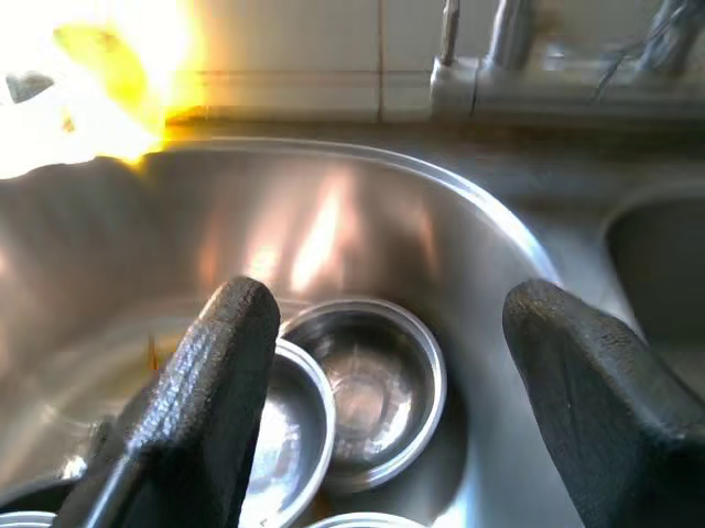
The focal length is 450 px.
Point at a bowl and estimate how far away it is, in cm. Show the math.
Pixel: (380, 360)
Edges: (348, 299), (399, 472)
Apparent size = √((399 - 348)² + (472 - 299)²) = 180 px
True size ≈ 15.8 cm
Depth = focal length · true size / apparent size = 450 · 15.8 / 180 = 39.5 cm
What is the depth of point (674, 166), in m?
0.306
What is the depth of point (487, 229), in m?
0.271
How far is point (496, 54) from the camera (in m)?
0.243
